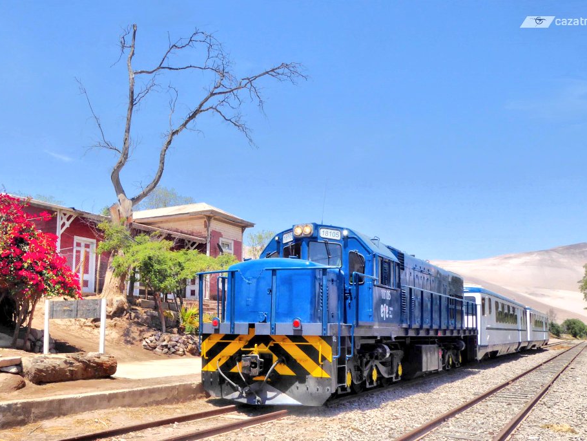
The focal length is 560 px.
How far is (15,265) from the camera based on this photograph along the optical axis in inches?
438

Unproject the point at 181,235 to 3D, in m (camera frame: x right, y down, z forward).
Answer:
(-5.38, 0.70, 26.85)

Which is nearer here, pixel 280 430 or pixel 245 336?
pixel 280 430

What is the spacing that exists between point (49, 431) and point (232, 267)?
3981 mm

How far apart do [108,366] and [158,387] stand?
1461 millimetres

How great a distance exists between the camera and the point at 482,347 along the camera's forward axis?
19226 millimetres

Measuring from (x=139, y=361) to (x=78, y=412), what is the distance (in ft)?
24.8

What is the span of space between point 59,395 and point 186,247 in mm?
19077

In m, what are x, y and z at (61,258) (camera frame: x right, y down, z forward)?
(-5.05, 0.84, 12.16)

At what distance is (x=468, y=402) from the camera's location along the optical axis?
10.1 meters

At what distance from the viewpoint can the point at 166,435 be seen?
7.12 m

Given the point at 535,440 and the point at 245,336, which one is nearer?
the point at 535,440

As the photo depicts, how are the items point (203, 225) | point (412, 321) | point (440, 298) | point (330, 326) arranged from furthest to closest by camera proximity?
1. point (203, 225)
2. point (440, 298)
3. point (412, 321)
4. point (330, 326)

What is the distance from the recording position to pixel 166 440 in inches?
254

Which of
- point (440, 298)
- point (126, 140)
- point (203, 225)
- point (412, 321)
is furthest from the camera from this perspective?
point (203, 225)

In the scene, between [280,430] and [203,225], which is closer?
[280,430]

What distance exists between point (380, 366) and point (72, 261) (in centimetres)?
1563

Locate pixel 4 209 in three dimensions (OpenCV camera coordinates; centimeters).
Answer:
(-617, -24, 1197)

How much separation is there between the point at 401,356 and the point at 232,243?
19.5 m

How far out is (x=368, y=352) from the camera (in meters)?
10.6

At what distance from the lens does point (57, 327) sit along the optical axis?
55.0 feet

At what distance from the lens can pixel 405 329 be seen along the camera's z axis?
11.8 meters

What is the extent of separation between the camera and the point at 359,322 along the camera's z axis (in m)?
9.48
